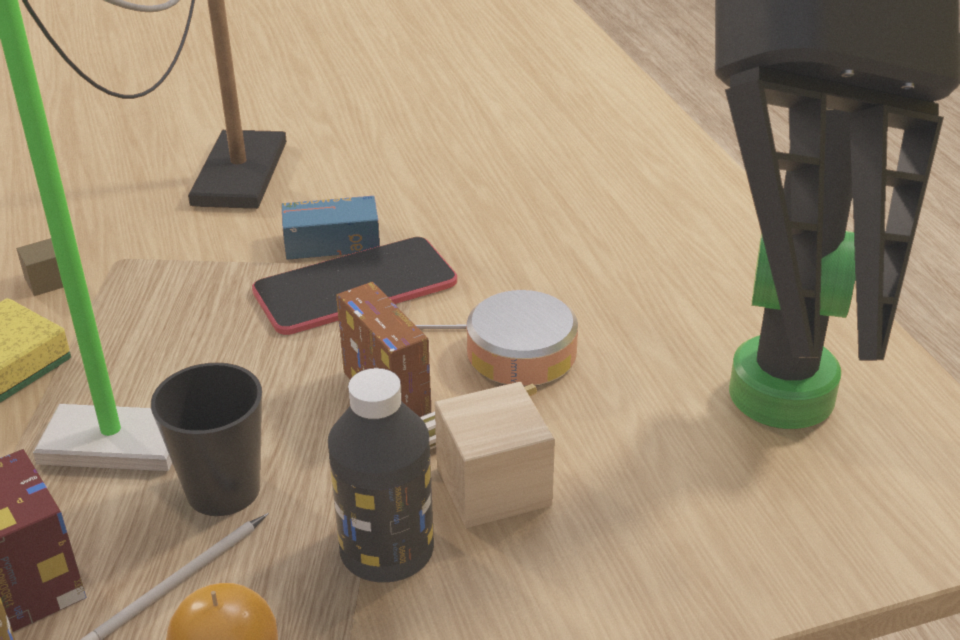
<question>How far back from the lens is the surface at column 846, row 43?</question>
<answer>18.6 inches</answer>
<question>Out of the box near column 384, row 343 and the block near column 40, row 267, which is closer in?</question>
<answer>the box</answer>
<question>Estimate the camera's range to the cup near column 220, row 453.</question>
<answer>31.0 inches</answer>
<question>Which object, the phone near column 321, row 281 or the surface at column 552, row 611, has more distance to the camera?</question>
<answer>the phone near column 321, row 281</answer>
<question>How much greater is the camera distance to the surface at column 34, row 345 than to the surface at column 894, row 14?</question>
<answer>17.5 inches</answer>
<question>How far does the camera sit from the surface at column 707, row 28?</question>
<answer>119.4 inches</answer>
